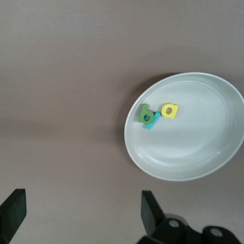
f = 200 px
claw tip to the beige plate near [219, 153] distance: 29.4 centimetres
